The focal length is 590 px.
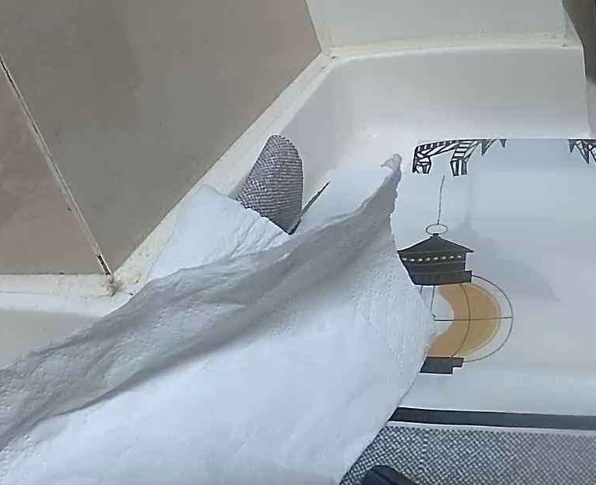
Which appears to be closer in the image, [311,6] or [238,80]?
[238,80]

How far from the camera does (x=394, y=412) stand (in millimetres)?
162

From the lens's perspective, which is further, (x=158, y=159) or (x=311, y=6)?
(x=311, y=6)

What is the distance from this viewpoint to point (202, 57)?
21.9 cm

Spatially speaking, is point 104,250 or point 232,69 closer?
point 104,250

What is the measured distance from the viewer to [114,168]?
179 millimetres

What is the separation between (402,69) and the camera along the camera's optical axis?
1.046 ft

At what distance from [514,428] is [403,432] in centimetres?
3.1

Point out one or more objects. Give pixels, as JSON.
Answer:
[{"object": "white paper towel", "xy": [192, 371]}]

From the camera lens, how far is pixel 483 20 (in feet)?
1.01

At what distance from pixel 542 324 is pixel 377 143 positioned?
162mm

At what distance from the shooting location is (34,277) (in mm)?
195

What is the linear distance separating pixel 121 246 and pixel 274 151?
0.213 feet

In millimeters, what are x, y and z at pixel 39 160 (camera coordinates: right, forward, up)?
(-74, 160, 26)

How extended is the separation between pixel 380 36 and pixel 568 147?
130 mm

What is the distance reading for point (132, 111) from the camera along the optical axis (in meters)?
0.18

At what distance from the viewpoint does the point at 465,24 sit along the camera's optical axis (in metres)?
0.31

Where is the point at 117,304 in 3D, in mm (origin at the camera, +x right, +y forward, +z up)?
(-54, 169, -18)
